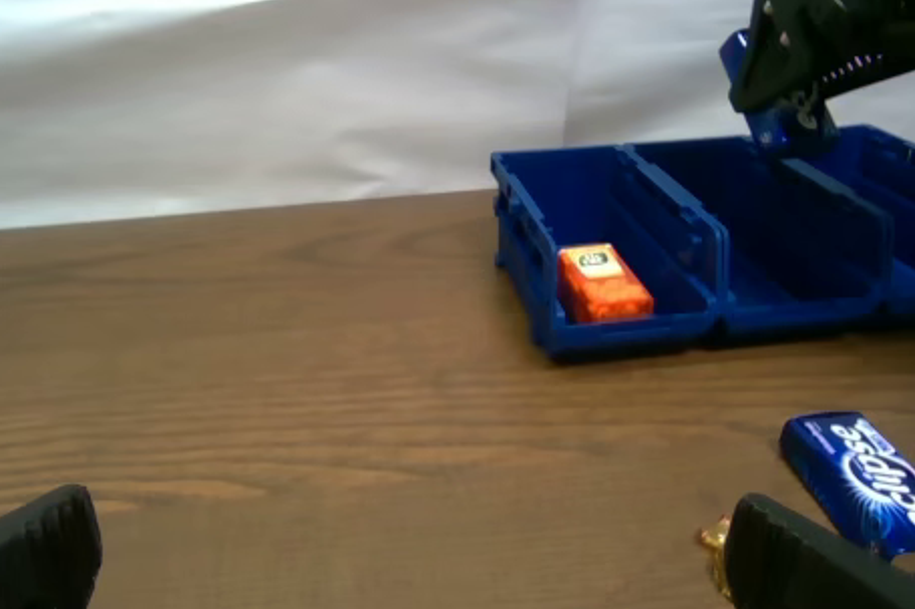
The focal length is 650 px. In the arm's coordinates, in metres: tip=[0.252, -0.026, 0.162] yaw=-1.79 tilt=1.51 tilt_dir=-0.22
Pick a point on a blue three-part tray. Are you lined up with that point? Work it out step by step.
Blue three-part tray: at (869, 232)
Where the gripper would land if it went straight down: below the image
Error right in the image ≈ 0.252 m
Error up in the image ≈ 0.293 m
Image right, in the arm's axes = (cos(yaw), sin(yaw)) = (cos(-1.79), sin(-1.79)) = (-0.217, -0.976)
Image up, in the arm's axes = (-sin(yaw), cos(yaw)) = (0.976, -0.217)
Move = error right × image right + error up × image up = 0.252 × (-0.217, -0.976) + 0.293 × (0.976, -0.217) = (0.231, -0.310) m
New position = tip + move = (0.252, -0.026) + (0.231, -0.310) = (0.483, -0.336) m
Length of the move = √(0.231² + (-0.310)²) = 0.387 m
Lined up (within 0.02 m)? 0.387 ≥ 0.02, so no
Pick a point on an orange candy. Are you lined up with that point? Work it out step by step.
Orange candy: at (606, 296)
Where the gripper would land if it went straight down: below the image
Error right in the image ≈ 0.100 m
Error up in the image ≈ 0.269 m
Image right, in the arm's axes = (cos(yaw), sin(yaw)) = (cos(-1.79), sin(-1.79)) = (-0.217, -0.976)
Image up, in the arm's axes = (-sin(yaw), cos(yaw)) = (0.976, -0.217)
Move = error right × image right + error up × image up = 0.100 × (-0.217, -0.976) + 0.269 × (0.976, -0.217) = (0.241, -0.156) m
New position = tip + move = (0.252, -0.026) + (0.241, -0.156) = (0.493, -0.182) m
Length of the move = √(0.241² + (-0.156)²) = 0.287 m
Lined up (within 0.02 m)? 0.287 ≥ 0.02, so no
